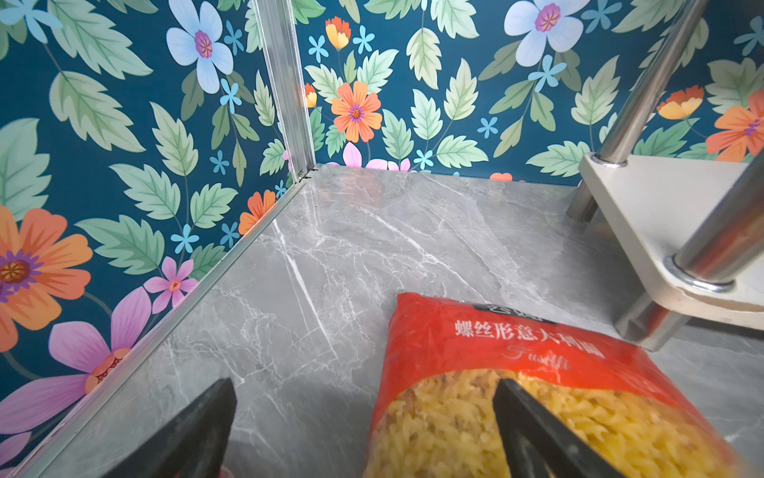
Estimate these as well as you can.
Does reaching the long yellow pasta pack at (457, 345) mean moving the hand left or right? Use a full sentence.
Compared with the jaws, the long yellow pasta pack at (457, 345) is off to the right.

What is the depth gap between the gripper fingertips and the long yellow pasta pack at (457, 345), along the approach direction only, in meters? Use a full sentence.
The approach-axis offset between the TCP and the long yellow pasta pack at (457, 345) is 0.046 m.

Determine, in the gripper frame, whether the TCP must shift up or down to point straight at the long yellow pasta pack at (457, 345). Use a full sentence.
In the end effector's frame, the vertical direction toward the long yellow pasta pack at (457, 345) is down.

